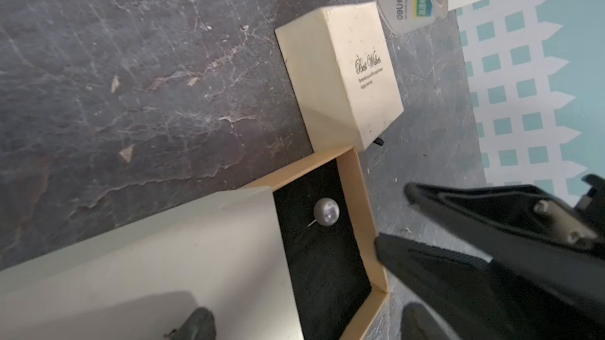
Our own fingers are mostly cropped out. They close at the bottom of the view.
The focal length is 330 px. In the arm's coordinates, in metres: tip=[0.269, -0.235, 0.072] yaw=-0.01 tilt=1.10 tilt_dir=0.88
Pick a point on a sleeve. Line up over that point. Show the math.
Sleeve: pixel (113, 313)
Spot straight below the gripper: (248, 315)
Error right in the picture ≈ -0.043 m
Error up in the picture ≈ 0.007 m
Picture right, in the arm's axes = (cos(yaw), sin(yaw)) = (cos(-0.01), sin(-0.01)) = (1.000, -0.010)
Picture up, in the arm's axes = (-sin(yaw), cos(yaw)) = (0.010, 1.000)
Move = error right * picture right + error up * picture up = -0.043 * (1.000, -0.010) + 0.007 * (0.010, 1.000) = (-0.043, 0.007) m
Goal = tip + move = (0.269, -0.235) + (-0.043, 0.007) = (0.226, -0.228) m
Distance to move = sqrt((-0.043)^2 + 0.007^2) = 0.044 m
Lined up already (within 0.02 m)? 0.044 >= 0.02, so no
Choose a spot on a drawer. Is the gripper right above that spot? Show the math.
Drawer: pixel (361, 211)
Spot straight below the gripper: (248, 315)
Error right in the picture ≈ 0.092 m
Error up in the picture ≈ 0.040 m
Picture right, in the arm's axes = (cos(yaw), sin(yaw)) = (cos(-0.01), sin(-0.01)) = (1.000, -0.010)
Picture up, in the arm's axes = (-sin(yaw), cos(yaw)) = (0.010, 1.000)
Move = error right * picture right + error up * picture up = 0.092 * (1.000, -0.010) + 0.040 * (0.010, 1.000) = (0.092, 0.039) m
Goal = tip + move = (0.269, -0.235) + (0.092, 0.039) = (0.361, -0.196) m
Distance to move = sqrt(0.092^2 + 0.039^2) = 0.100 m
Lined up (within 0.02 m)? 0.100 >= 0.02, so no
